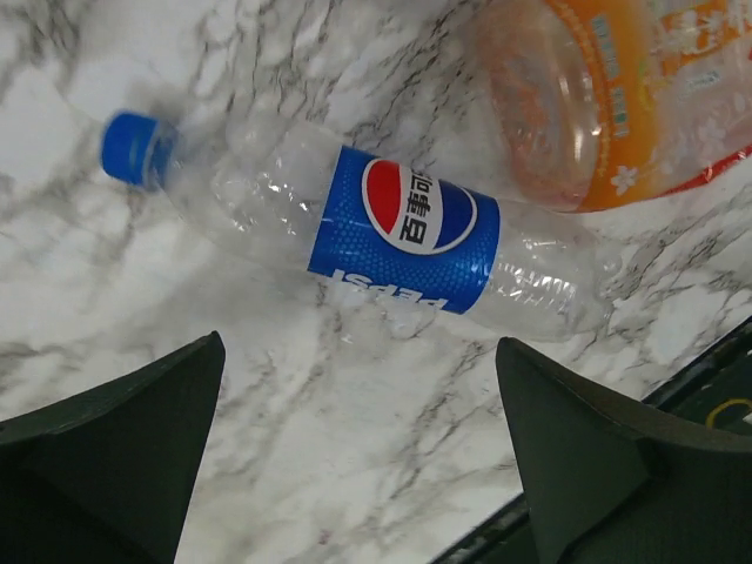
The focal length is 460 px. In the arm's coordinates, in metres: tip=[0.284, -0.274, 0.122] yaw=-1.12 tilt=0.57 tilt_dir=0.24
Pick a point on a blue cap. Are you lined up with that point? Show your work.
Blue cap: at (126, 143)
Where the gripper would land: (346, 287)
Gap right in the picture ~ -0.090 m
Gap up in the picture ~ 0.062 m
Picture right, in the arm's axes = (cos(yaw), sin(yaw)) = (cos(-1.12), sin(-1.12)) = (0.436, -0.900)
Picture up, in the arm's axes = (-sin(yaw), cos(yaw)) = (0.900, 0.436)
Move = gap right * picture right + gap up * picture up = -0.090 * (0.436, -0.900) + 0.062 * (0.900, 0.436) = (0.017, 0.108) m
Target = tip + move = (0.284, -0.274) + (0.017, 0.108) = (0.301, -0.166) m
Length of the move = sqrt(0.017**2 + 0.108**2) = 0.109 m
Lined up (within 0.02 m)? 0.109 >= 0.02, so no
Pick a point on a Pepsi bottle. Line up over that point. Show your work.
Pepsi bottle: at (270, 185)
Where the gripper would land: (346, 287)
Gap right in the picture ~ -0.035 m
Gap up in the picture ~ 0.041 m
Picture right, in the arm's axes = (cos(yaw), sin(yaw)) = (cos(-1.12), sin(-1.12)) = (0.436, -0.900)
Picture up, in the arm's axes = (-sin(yaw), cos(yaw)) = (0.900, 0.436)
Move = gap right * picture right + gap up * picture up = -0.035 * (0.436, -0.900) + 0.041 * (0.900, 0.436) = (0.022, 0.049) m
Target = tip + move = (0.284, -0.274) + (0.022, 0.049) = (0.306, -0.225) m
Length of the move = sqrt(0.022**2 + 0.049**2) = 0.054 m
Lined up before moving (within 0.02 m)? 0.054 >= 0.02, so no
